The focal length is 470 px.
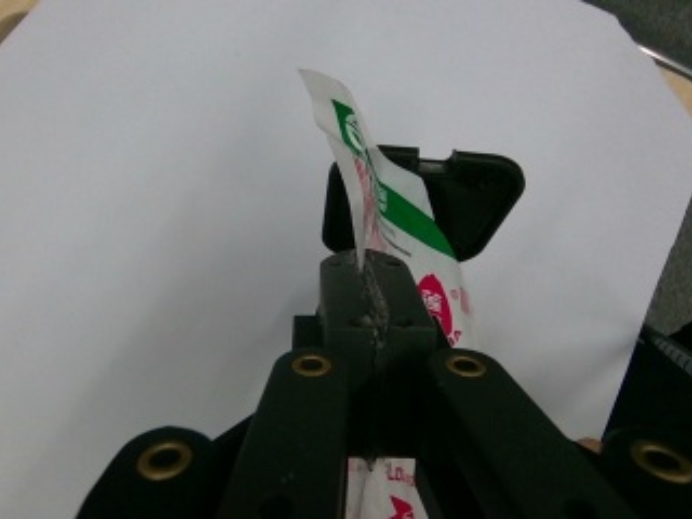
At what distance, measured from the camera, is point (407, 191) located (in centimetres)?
16.5

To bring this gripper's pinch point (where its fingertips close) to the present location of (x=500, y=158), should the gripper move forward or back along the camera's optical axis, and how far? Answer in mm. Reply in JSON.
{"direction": "forward", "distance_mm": 57}

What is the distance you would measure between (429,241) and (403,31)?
272mm

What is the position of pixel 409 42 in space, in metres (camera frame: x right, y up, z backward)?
(0.049, 0.170, -0.369)

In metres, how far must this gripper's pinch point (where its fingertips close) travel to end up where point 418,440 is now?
0.04

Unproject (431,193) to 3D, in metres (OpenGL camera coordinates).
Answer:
(0.033, 0.026, -0.185)

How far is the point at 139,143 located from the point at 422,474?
0.32 m

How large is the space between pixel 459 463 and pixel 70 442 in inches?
11.74

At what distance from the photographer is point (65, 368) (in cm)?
29.1

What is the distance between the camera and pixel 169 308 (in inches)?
12.03

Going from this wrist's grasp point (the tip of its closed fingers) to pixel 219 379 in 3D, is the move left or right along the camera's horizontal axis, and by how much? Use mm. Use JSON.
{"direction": "left", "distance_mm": 84}

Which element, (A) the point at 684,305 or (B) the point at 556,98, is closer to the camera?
(B) the point at 556,98

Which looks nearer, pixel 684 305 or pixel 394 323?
pixel 394 323

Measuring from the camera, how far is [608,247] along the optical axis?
13.37 inches

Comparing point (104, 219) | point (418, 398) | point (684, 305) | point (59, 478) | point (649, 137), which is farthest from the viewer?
point (684, 305)

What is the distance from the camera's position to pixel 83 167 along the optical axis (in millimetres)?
326

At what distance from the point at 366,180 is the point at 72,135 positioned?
295 mm

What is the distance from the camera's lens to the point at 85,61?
1.136ft

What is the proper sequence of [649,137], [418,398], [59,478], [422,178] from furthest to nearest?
[649,137], [59,478], [422,178], [418,398]

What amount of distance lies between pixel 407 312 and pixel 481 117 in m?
0.31

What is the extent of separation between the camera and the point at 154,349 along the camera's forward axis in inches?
11.74

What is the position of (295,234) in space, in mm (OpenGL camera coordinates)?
(-36, 17, -325)

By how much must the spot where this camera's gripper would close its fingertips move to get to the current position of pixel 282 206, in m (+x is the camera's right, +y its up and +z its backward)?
(-0.048, 0.045, -0.215)

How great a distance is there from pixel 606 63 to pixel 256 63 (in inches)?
10.73

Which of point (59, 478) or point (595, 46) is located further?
point (595, 46)

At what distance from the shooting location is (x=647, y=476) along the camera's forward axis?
0.06 meters

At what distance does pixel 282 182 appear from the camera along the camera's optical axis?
333 mm
